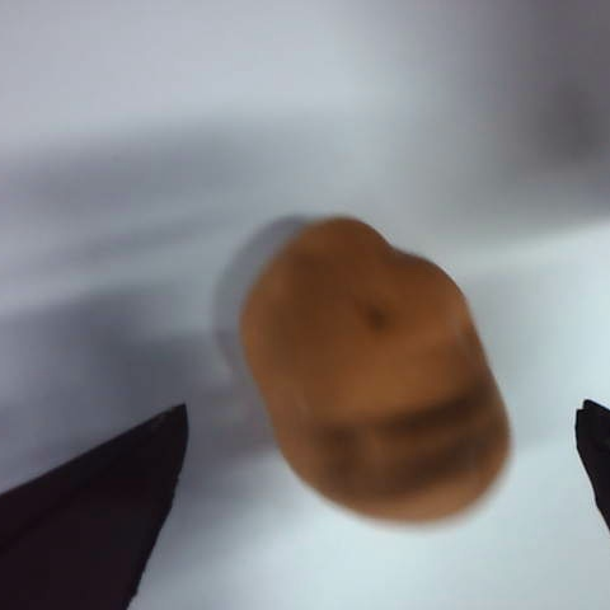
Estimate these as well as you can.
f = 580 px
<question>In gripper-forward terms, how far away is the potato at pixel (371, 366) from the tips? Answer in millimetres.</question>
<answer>31 millimetres</answer>
